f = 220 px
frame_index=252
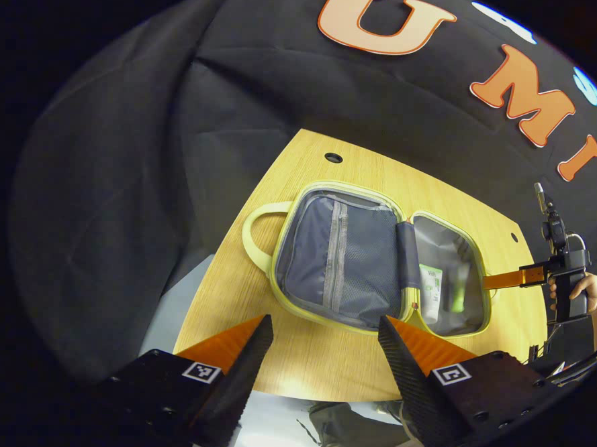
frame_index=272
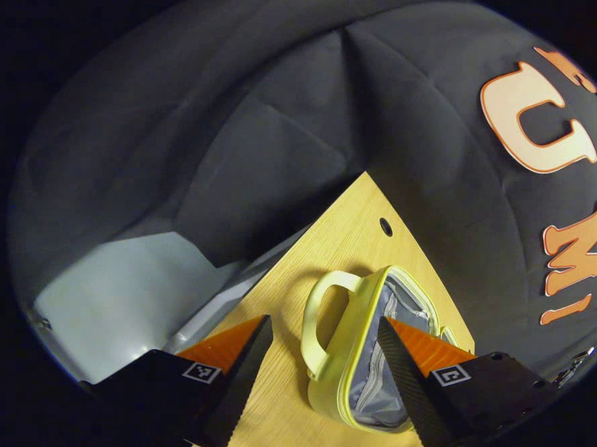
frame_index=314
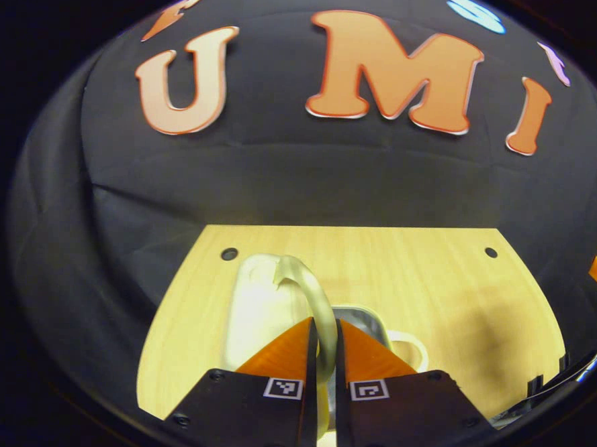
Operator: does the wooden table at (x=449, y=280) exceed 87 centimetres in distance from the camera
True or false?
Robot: False
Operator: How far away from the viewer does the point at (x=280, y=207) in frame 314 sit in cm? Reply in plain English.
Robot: The distance from the camera to the point at (x=280, y=207) in frame 314 is 63.0 centimetres.
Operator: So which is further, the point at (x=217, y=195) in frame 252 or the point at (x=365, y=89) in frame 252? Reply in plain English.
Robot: As for the point at (x=217, y=195) in frame 252 and the point at (x=365, y=89) in frame 252, the farther away is the point at (x=217, y=195) in frame 252.
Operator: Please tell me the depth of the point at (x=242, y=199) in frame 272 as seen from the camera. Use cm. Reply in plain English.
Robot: The photo places the point at (x=242, y=199) in frame 272 at a depth of 75.1 centimetres.
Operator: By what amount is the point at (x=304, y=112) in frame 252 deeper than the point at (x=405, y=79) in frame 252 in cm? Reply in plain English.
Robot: The extra depth of the point at (x=304, y=112) in frame 252 over the point at (x=405, y=79) in frame 252 is 21.5 centimetres.
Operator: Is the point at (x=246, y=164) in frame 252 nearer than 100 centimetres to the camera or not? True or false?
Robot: True
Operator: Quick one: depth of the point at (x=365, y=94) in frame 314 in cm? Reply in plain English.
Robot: The point at (x=365, y=94) in frame 314 is at a depth of 36.6 centimetres.
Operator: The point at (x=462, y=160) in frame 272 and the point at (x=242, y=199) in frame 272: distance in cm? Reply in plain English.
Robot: The segment joining the point at (x=462, y=160) in frame 272 and the point at (x=242, y=199) in frame 272 has a length of 71.8 centimetres.
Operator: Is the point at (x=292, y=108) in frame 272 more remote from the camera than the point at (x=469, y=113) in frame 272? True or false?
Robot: True
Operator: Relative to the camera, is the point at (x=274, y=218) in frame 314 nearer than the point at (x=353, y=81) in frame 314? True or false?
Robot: False
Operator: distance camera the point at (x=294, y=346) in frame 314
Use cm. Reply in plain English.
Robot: From the look of it, the point at (x=294, y=346) in frame 314 is 10.2 centimetres from the camera.
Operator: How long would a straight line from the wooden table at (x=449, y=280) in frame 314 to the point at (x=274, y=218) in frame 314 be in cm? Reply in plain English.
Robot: distance from the wooden table at (x=449, y=280) in frame 314 to the point at (x=274, y=218) in frame 314 is roughly 52.5 centimetres
